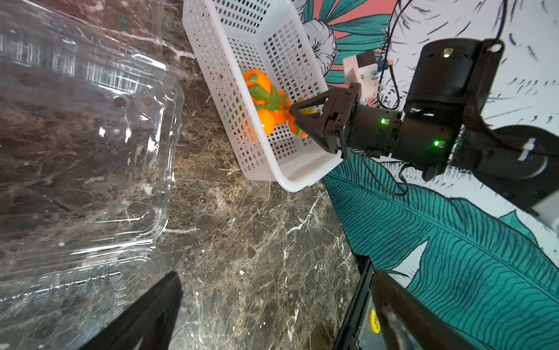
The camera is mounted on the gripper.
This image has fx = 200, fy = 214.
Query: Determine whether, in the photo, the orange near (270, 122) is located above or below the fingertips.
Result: The orange near (270, 122) appears above the fingertips in the photo.
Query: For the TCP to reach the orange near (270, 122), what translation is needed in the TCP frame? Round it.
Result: Move 1 cm to the left, 1 cm up and 26 cm forward.
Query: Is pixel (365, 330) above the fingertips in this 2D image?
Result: No.
